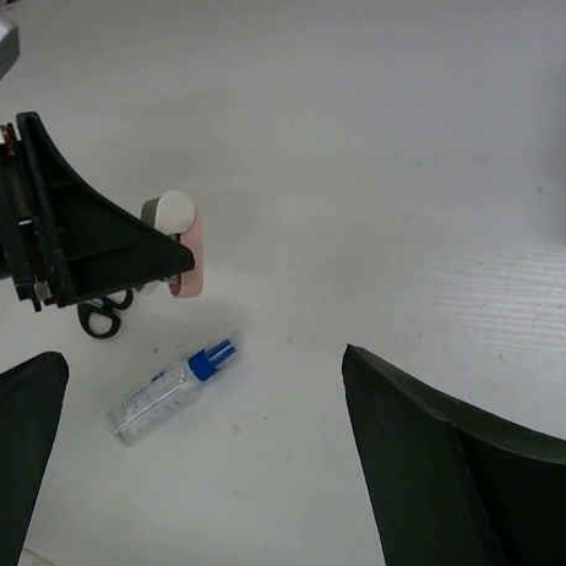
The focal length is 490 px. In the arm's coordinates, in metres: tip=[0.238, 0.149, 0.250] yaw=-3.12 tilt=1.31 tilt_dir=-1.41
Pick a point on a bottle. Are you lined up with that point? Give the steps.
Bottle: at (173, 388)
Going straight down, the gripper lands at: (369, 436)
Gap right in the picture ~ -0.142 m
Gap up in the picture ~ 0.044 m
Picture right, in the arm's axes = (cos(yaw), sin(yaw)) = (cos(-3.12), sin(-3.12)) = (-1.000, -0.022)
Picture up, in the arm's axes = (-sin(yaw), cos(yaw)) = (0.022, -1.000)
Move = gap right * picture right + gap up * picture up = -0.142 * (-1.000, -0.022) + 0.044 * (0.022, -1.000) = (0.143, -0.041) m
Goal = tip + move = (0.238, 0.149) + (0.143, -0.041) = (0.381, 0.108) m
Distance to move = sqrt(0.143**2 + (-0.041)**2) = 0.149 m
Lined up (within 0.02 m)? 0.149 >= 0.02, so no
